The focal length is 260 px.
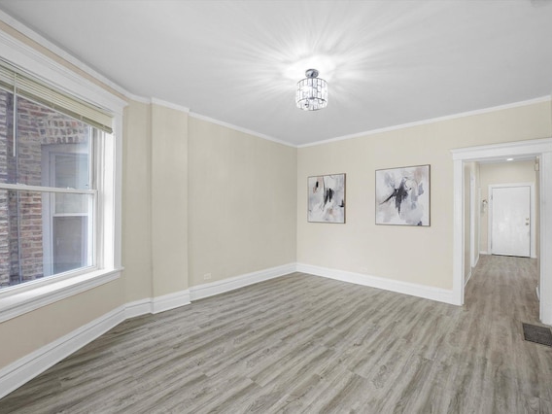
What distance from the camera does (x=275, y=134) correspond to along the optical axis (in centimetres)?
501

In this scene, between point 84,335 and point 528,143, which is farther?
point 528,143

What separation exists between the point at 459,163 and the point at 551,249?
1.48m

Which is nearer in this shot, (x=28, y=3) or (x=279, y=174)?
(x=28, y=3)

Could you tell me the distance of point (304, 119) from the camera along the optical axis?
4088 mm

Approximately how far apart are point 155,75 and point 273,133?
2.48m

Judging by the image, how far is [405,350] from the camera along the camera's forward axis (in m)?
2.52

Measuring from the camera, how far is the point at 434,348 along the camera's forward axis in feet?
8.36

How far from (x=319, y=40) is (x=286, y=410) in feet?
9.41

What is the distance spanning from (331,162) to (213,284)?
3240 mm

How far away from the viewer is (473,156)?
11.9 ft

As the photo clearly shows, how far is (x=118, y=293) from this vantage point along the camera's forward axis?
124 inches

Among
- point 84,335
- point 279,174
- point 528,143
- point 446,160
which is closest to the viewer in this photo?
point 84,335

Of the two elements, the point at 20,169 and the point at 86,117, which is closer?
the point at 20,169

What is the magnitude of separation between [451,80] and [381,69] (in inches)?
34.5

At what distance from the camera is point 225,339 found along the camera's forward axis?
276cm

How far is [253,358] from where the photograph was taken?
2.42 m

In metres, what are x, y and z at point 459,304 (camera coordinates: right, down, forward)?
(2.66, 1.42, 3.64)

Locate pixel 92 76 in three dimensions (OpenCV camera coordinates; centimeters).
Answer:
(-194, -139, 276)

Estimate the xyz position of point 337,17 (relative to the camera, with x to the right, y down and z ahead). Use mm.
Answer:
(460, -1401, 1885)

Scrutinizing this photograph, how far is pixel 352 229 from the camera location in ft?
16.1

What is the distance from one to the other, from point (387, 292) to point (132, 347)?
12.2 ft

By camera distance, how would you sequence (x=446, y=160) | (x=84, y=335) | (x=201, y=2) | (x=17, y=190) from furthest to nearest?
(x=446, y=160), (x=84, y=335), (x=17, y=190), (x=201, y=2)
